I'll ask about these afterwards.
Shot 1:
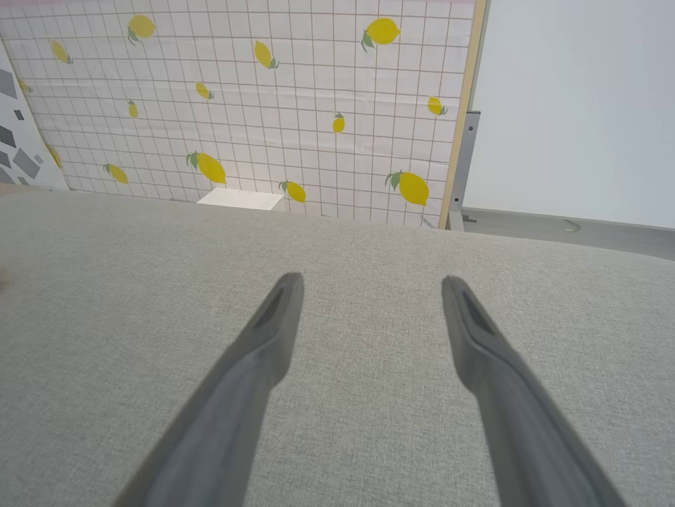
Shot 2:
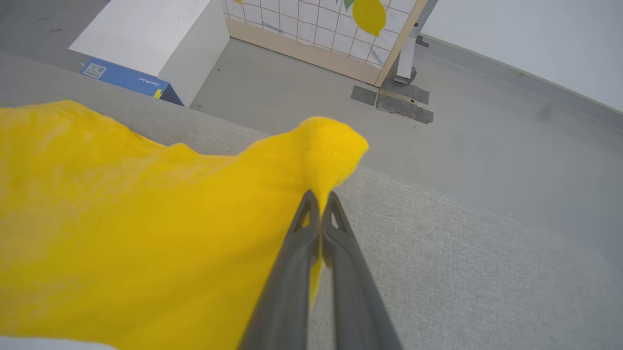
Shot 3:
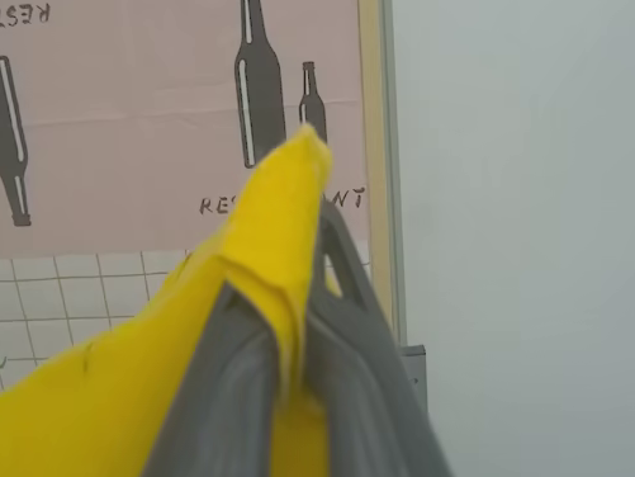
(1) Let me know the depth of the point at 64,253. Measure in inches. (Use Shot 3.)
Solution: 26.9
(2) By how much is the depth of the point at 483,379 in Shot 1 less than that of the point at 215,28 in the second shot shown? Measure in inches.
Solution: 21.9
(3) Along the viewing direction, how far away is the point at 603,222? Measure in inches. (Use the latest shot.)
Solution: 33.9
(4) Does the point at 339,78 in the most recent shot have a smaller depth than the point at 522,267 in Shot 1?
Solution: no
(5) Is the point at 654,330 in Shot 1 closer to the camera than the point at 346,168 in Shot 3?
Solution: yes
